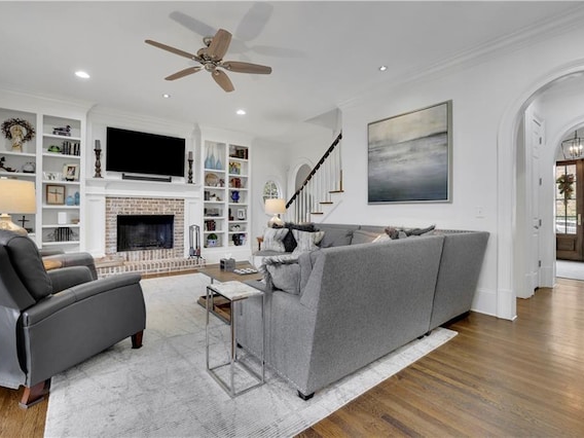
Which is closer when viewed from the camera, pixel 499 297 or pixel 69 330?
pixel 69 330

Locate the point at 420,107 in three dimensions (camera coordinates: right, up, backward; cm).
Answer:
(167, 145, -382)

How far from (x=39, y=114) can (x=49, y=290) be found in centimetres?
439

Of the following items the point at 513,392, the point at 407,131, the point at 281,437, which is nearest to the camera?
the point at 281,437

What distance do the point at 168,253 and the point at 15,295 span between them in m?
4.51

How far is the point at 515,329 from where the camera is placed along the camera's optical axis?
9.07ft

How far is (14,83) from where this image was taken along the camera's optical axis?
4.36m

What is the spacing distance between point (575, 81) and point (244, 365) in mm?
5174

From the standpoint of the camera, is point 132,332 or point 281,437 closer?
point 281,437

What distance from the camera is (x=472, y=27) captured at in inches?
113

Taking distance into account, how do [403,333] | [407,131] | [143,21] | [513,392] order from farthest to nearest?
[407,131] > [143,21] > [403,333] > [513,392]

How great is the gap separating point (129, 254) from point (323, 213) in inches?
147

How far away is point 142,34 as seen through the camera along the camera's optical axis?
3.07m

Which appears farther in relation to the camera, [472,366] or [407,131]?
[407,131]

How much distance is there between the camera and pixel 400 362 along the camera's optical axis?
2172 millimetres

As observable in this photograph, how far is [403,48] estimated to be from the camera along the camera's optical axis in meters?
3.26

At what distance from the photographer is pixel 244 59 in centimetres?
356

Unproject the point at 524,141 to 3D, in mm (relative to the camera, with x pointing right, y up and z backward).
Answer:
(3003, 999, -3758)

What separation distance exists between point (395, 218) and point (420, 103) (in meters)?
1.54

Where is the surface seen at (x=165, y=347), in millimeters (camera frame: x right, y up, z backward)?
(-1040, -1052, -2465)

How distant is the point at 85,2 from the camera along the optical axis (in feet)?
8.51

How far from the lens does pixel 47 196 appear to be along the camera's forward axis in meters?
4.97

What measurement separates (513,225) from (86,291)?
3.83 m
